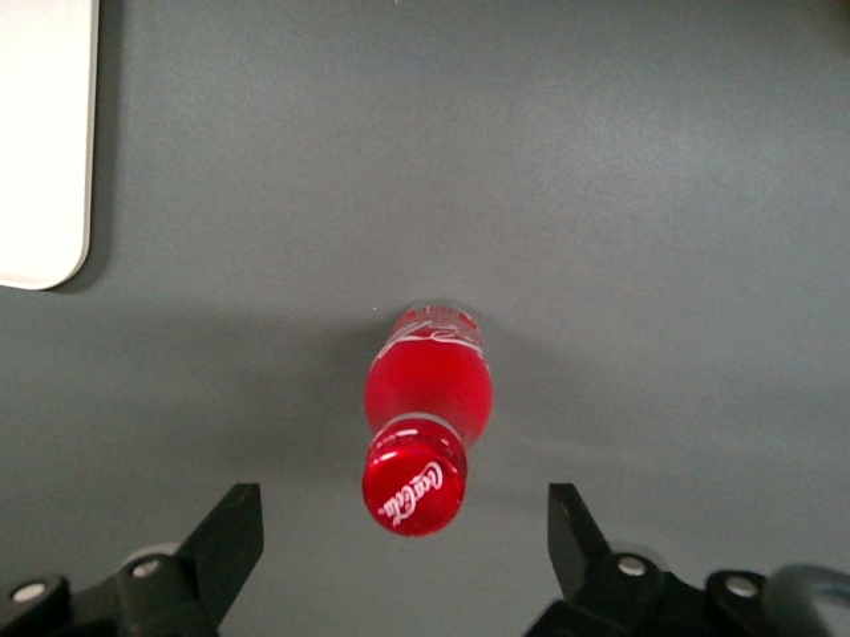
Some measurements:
Let me check the distance from the cap at x=415, y=477 to the bottle at x=429, y=385. Report lengths in centimeters.
=> about 5.3 centimeters
the cap how wide
Report lengths in centimeters.
=> about 2.4 centimeters
